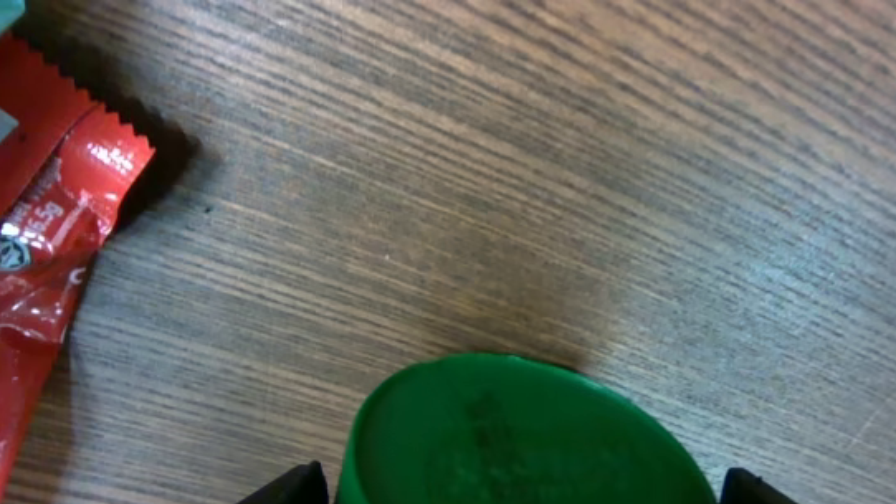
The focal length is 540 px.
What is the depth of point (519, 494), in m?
0.09
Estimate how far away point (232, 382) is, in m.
0.12
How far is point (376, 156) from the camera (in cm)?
10.3
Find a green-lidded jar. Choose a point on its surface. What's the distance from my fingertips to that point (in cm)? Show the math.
Where the fingertips would meet: at (520, 493), depth ≈ 9.5 cm
Green-lidded jar: at (521, 488), depth ≈ 8.9 cm
Forward = object depth - fingertip depth = 8.9 - 9.5 = -0.6 cm
Right of the fingertips ≈ 0.0 cm
Down from the fingertips ≈ -0.3 cm
Straight-line distance = sqrt(forward^2 + right^2 + down^2) = sqrt((-0.6)^2 + 0.0^2 + (-0.3)^2) = 0.7 cm
